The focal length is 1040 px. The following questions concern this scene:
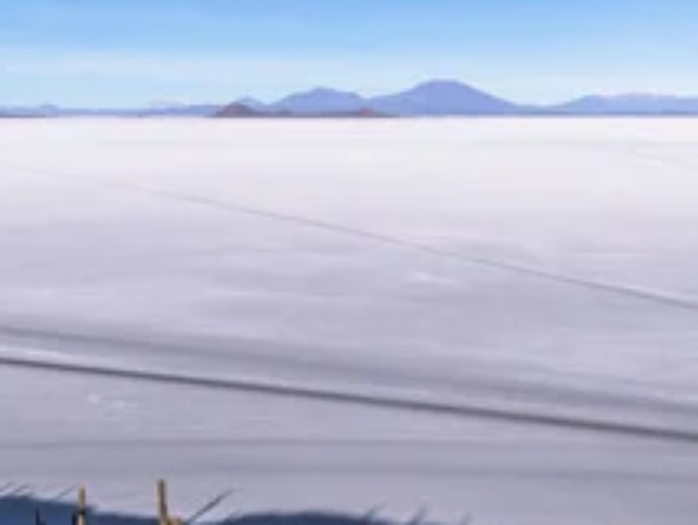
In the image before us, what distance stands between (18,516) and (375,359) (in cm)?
1175

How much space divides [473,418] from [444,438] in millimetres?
1387

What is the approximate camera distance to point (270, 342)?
33.3 meters

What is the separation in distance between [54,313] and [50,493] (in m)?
14.8

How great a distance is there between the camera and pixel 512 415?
26.6 meters

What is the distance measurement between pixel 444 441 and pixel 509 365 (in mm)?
5545

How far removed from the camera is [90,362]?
32.0 metres

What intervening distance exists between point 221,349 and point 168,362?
182 cm

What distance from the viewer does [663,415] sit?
26.0 meters

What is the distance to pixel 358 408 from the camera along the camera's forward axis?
90.1 feet

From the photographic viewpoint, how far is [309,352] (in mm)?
32136

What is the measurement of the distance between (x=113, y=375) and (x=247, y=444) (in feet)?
21.7

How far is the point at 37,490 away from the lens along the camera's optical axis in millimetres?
23919

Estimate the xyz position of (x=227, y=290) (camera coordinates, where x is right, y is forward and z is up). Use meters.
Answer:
(-4.64, 40.39, -1.03)

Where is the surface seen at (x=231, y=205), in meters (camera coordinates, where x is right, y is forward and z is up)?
(-7.57, 66.97, 3.73)

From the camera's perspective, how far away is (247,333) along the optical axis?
3440cm

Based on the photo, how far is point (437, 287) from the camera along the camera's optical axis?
40155 mm

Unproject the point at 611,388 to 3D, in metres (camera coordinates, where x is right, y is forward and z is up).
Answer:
(6.96, 27.90, -3.31)
